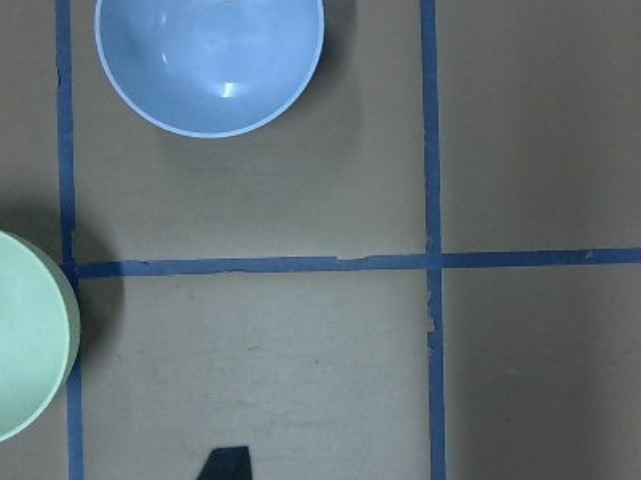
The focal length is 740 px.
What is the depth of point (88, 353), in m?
0.492
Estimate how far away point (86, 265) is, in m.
0.492
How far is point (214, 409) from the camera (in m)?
0.491
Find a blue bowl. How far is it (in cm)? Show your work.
Position in the image: (208, 19)
Edge pixels: (94, 23), (322, 23)
Size in the image = 322 - 94 = 228 px
Physical size: about 13.5 cm
Depth = focal length * physical size / size in the image = 740 * 13.5 / 228 = 43.8 cm
